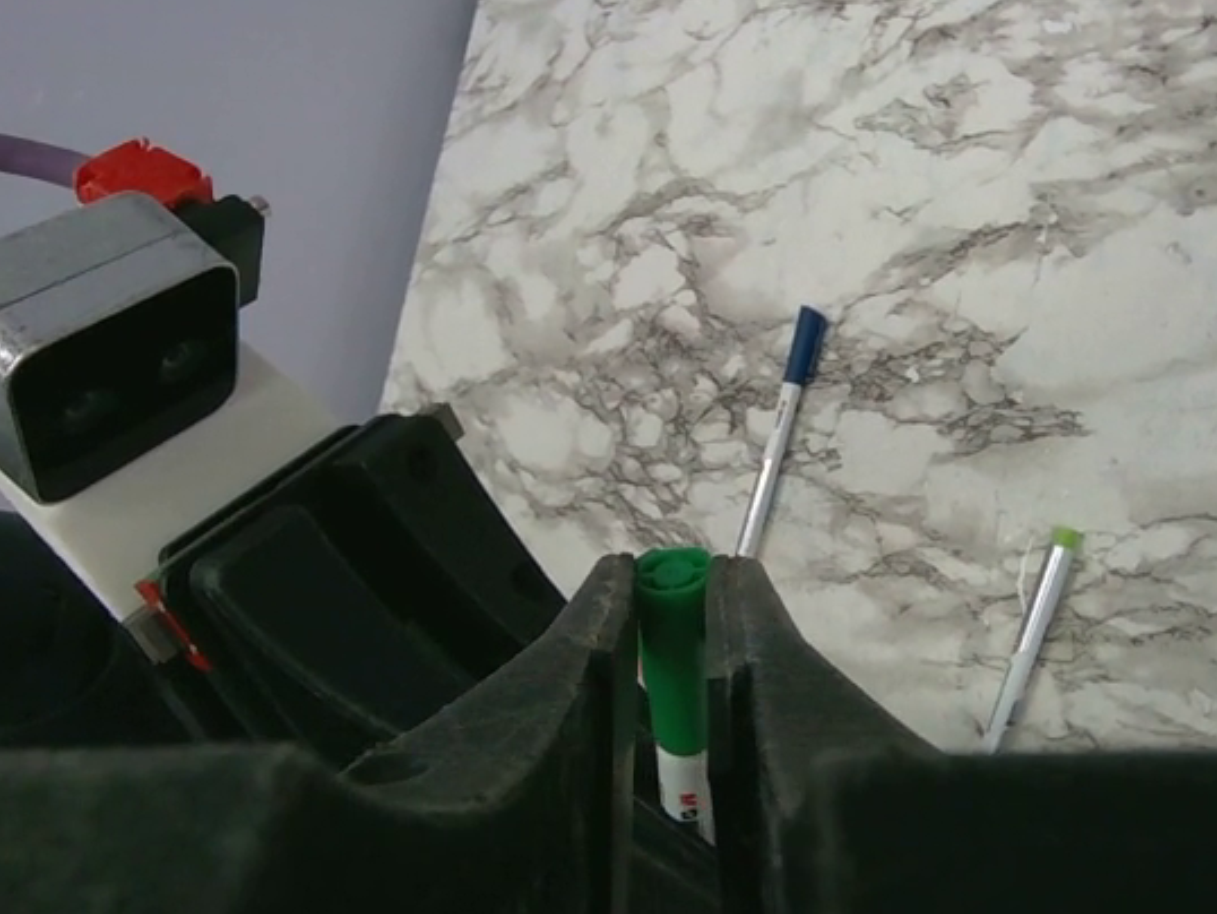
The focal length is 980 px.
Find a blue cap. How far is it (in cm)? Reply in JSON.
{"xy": [808, 329], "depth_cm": 50.7}
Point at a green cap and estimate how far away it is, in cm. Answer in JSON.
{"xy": [668, 593], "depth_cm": 14.0}
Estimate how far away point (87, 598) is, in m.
0.227
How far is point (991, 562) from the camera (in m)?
0.432
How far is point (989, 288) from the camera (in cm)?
46.0
